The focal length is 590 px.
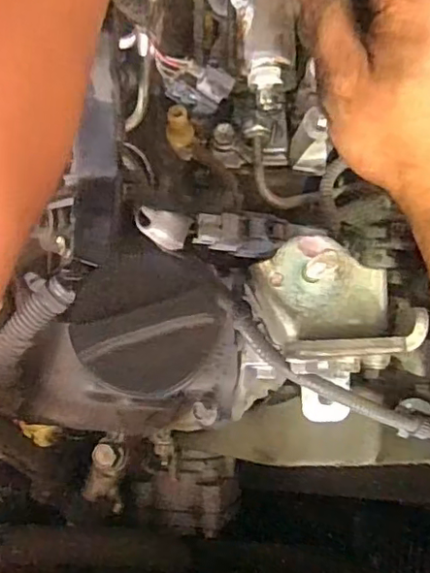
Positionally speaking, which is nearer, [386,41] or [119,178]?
[386,41]

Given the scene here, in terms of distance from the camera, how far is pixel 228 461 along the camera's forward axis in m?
0.45

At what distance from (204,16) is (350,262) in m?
0.24

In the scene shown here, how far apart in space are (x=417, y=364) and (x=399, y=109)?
143mm

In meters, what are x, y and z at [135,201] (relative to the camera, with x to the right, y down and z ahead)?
(-0.043, -0.044, 0.322)

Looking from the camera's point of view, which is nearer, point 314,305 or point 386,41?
point 314,305

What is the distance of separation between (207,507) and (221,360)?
163 mm

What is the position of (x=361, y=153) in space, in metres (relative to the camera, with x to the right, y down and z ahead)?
(0.072, -0.064, 0.309)

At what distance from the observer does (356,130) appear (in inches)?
11.92

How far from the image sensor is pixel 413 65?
0.28 meters

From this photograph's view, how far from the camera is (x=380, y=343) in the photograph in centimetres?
20.9

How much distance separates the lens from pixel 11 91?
0.21 meters

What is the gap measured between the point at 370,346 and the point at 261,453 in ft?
0.49

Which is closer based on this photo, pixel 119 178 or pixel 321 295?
pixel 321 295

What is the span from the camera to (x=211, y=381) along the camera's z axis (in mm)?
311

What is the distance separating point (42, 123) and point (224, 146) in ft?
0.57

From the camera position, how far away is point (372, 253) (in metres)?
0.40

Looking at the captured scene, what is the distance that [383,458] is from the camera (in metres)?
0.32

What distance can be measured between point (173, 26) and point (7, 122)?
9.18 inches

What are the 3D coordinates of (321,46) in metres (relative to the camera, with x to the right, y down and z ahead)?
(0.050, -0.112, 0.302)

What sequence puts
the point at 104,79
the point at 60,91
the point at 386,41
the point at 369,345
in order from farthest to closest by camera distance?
the point at 104,79, the point at 386,41, the point at 60,91, the point at 369,345

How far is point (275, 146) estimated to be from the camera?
0.38 metres

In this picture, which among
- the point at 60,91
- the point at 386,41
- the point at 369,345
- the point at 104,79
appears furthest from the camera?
the point at 104,79
